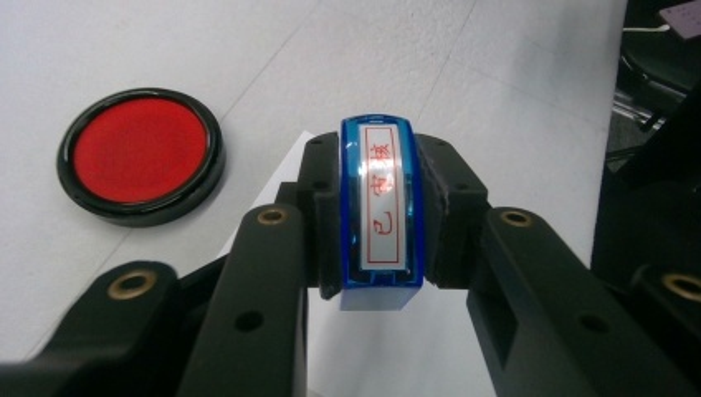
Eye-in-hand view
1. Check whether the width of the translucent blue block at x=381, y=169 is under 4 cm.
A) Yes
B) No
A
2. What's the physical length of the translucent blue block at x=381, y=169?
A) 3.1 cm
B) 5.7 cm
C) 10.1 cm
B
